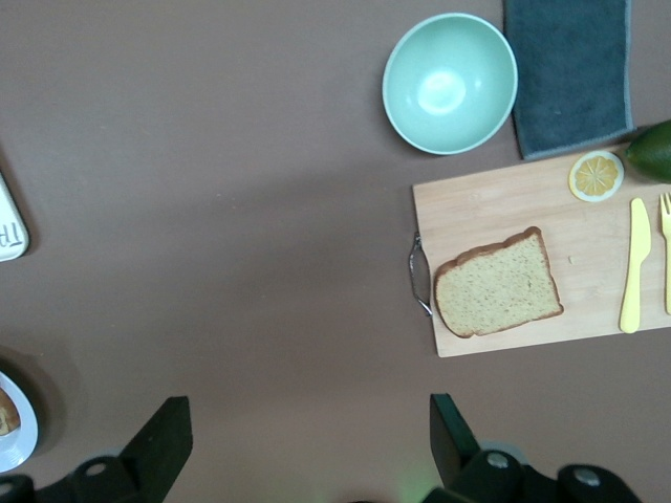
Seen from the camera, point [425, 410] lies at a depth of 581 millimetres.
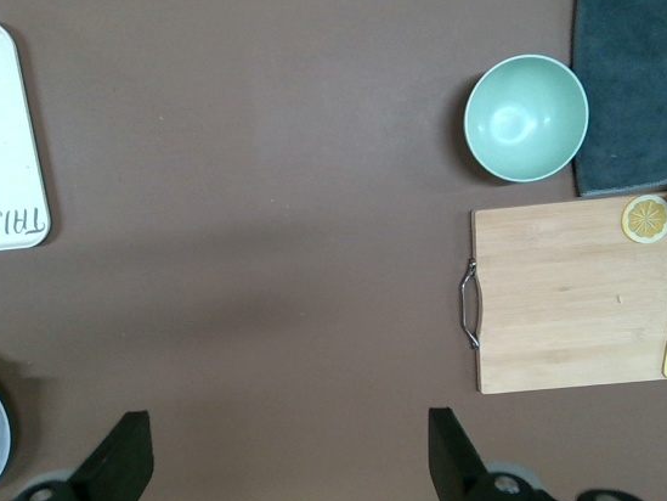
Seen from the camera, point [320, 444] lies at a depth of 623 millimetres.
